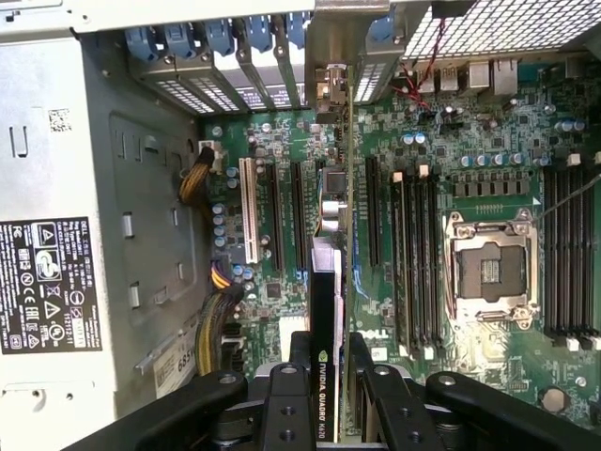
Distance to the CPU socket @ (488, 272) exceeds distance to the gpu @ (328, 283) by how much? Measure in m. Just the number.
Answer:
0.172
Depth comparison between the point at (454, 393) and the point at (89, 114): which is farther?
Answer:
point at (89, 114)
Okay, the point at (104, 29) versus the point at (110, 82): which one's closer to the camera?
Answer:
point at (104, 29)
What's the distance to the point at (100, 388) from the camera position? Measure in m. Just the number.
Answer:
0.181
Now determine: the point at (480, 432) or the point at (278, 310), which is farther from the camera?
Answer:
point at (278, 310)
